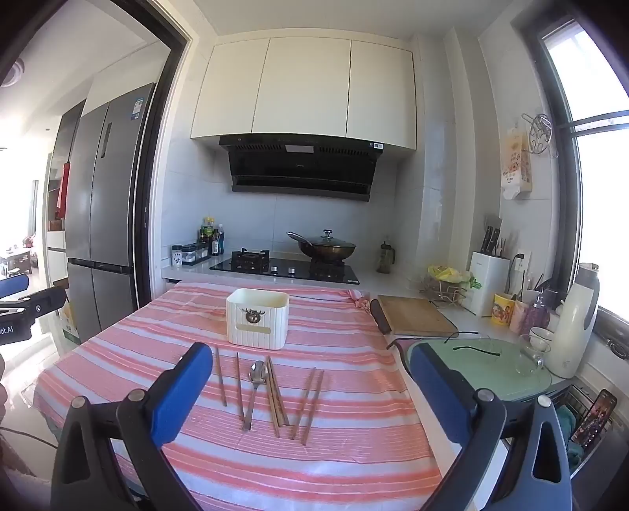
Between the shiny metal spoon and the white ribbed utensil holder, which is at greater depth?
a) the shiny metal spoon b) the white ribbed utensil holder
b

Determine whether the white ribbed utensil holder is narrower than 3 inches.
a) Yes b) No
b

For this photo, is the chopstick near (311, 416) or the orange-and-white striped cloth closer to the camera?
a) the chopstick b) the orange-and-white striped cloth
b

